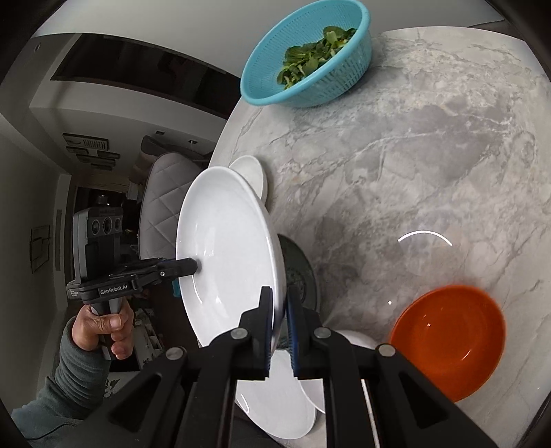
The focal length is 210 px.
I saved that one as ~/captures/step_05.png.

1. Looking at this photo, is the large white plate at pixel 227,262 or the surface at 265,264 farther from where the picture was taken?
large white plate at pixel 227,262
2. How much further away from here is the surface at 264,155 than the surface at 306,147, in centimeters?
7.3
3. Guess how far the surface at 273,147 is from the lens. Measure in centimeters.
35.3
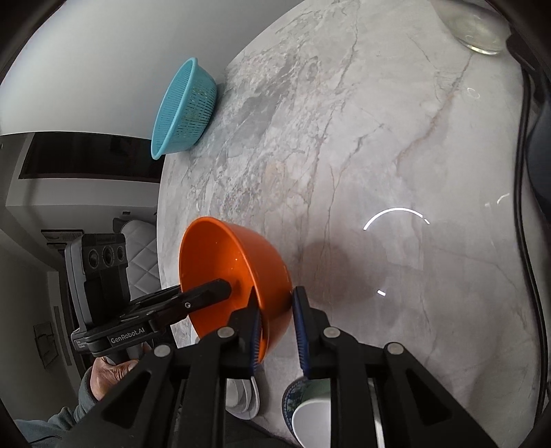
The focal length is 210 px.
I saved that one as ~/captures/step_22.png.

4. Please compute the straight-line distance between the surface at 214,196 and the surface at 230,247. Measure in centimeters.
21.0
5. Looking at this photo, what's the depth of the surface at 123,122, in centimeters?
79.7
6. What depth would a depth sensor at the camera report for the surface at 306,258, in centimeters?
21.6
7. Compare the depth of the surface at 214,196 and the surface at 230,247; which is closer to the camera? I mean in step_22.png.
surface at 230,247
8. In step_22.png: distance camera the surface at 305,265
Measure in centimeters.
21.7
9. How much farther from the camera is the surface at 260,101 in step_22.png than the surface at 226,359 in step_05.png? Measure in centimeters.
21.0
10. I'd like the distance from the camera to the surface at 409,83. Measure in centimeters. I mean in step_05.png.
17.5
